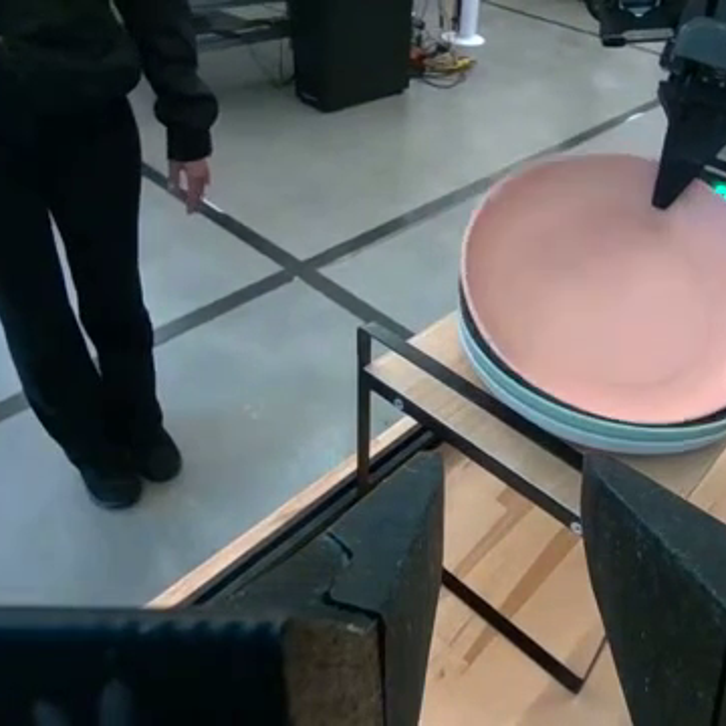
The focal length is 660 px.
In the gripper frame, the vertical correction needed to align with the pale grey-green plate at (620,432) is 9 centimeters down.
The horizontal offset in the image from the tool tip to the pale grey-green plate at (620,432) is 7 centimeters right.
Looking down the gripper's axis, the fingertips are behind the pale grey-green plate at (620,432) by 21 centimeters.
